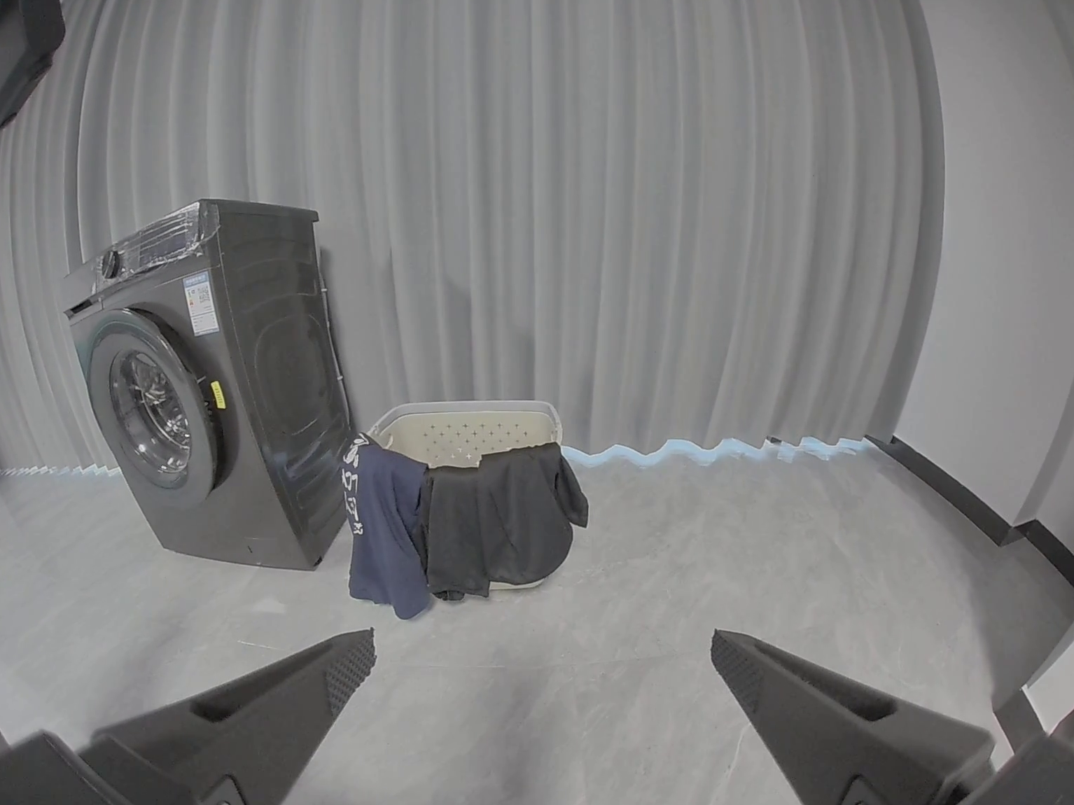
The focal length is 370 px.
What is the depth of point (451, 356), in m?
1.160
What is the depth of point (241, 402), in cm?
57.9
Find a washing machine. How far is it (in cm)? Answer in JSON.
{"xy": [208, 312], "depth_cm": 49.2}
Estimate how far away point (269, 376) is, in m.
0.656
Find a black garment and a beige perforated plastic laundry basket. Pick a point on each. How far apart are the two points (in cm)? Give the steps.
Black garment: at (498, 521), depth: about 62.8 cm
Beige perforated plastic laundry basket: at (456, 431), depth: about 85.6 cm
Gap in the image plane: about 20.9 cm
Depth gap = 85.6 - 62.8 = 22.8 cm
Total distance = sqrt(gap in the image plane^2 + depth gap^2) = sqrt(20.9^2 + 22.8^2) = 30.9 cm
